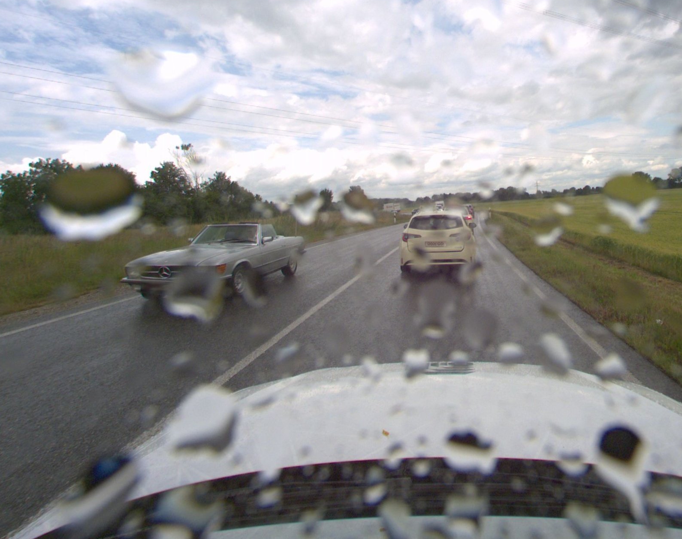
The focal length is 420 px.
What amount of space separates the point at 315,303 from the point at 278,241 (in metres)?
2.82

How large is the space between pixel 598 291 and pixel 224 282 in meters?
6.52

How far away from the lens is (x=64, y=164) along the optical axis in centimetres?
7402

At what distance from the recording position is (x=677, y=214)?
28.6m

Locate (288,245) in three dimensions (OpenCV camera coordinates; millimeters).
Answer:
(-1056, -552, 9751)

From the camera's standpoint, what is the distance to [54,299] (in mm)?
9805

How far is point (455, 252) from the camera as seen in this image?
8515 millimetres

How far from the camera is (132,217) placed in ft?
243

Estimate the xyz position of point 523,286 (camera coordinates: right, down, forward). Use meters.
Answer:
(3.40, 0.36, 7.31)

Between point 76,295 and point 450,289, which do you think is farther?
point 76,295

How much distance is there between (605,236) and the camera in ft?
49.4

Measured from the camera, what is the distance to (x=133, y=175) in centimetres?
8001

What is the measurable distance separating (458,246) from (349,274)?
9.04ft

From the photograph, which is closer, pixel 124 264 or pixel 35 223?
pixel 124 264

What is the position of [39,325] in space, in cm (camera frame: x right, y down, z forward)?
(-396, 67, 695)

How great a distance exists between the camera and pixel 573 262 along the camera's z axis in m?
9.53

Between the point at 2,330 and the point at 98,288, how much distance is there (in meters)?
4.39

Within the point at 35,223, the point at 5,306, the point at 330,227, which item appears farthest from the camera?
the point at 35,223

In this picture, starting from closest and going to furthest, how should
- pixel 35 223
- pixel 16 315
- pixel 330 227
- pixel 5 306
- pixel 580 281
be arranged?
pixel 580 281
pixel 16 315
pixel 5 306
pixel 330 227
pixel 35 223

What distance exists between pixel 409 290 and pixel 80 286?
7560 millimetres

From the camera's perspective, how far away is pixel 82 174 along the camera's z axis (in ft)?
249

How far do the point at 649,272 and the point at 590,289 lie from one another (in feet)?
20.0
